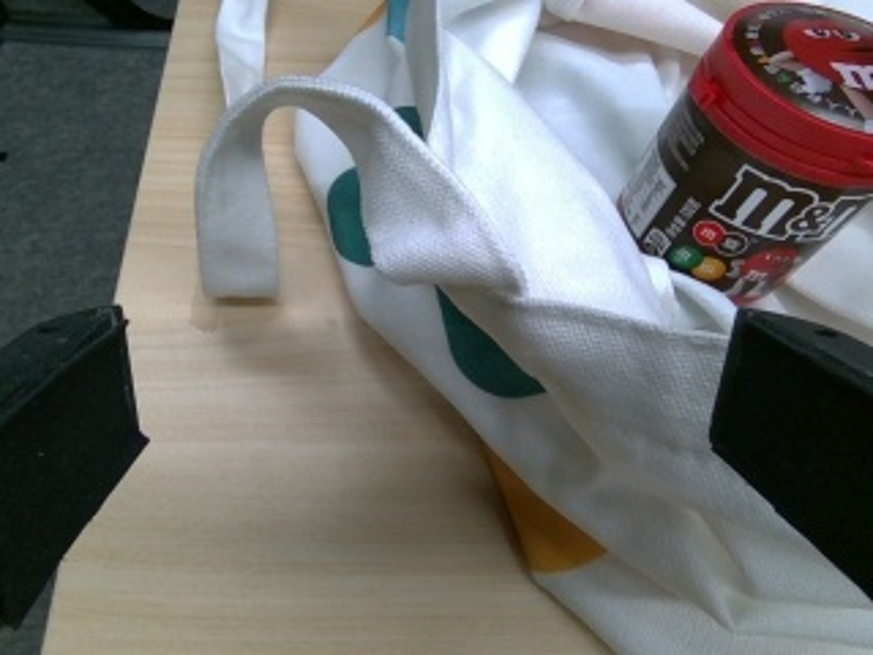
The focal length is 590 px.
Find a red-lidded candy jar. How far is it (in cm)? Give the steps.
Location: (778, 151)
Edges: (688, 89), (863, 205)
Size in the image = √((863 − 688)² + (205 − 89)²) = 210 px
Real size ≈ 5.8 cm
Depth = focal length × real size ÷ size in the image = 590 × 5.8 ÷ 210 = 16.3 cm
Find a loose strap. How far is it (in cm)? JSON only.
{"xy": [238, 192], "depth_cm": 17.2}
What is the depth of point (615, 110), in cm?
25.7
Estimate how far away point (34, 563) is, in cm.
6.7
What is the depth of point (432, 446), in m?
0.191
